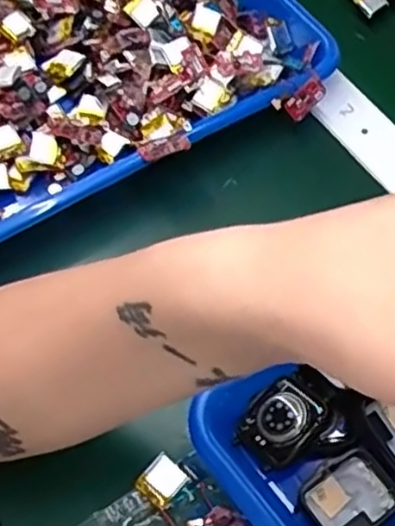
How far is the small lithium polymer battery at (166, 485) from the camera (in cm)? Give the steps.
Endpoints: (177, 463), (144, 498)
Actual size ≈ 2.3 cm
Size in the image = √((177 − 144)² + (498 − 463)²) = 48 px
Focal length ≈ 680 px
Depth = focal length × actual size ÷ size in the image = 680 × 2.3 ÷ 48 = 32.6 cm
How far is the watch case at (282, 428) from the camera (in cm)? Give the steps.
Endpoints: (310, 390), (252, 454)
Actual size ≈ 4.2 cm
Size in the image = √((310 − 252)² + (454 − 390)²) = 86 px
Depth = focal length × actual size ÷ size in the image = 680 × 4.2 ÷ 86 = 33.2 cm
